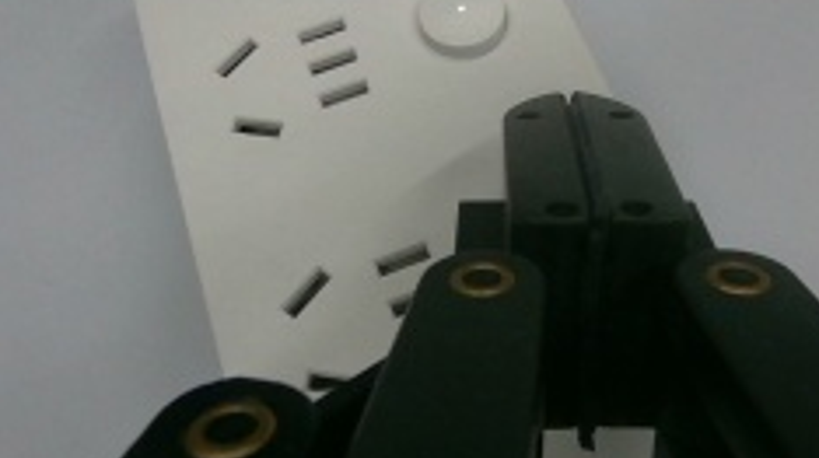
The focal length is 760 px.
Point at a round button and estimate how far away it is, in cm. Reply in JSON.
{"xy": [460, 19], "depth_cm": 12.6}
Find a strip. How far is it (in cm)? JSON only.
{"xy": [281, 162], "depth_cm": 11.7}
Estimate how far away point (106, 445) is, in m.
0.130
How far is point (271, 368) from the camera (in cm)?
10.5
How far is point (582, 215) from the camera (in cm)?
8.2
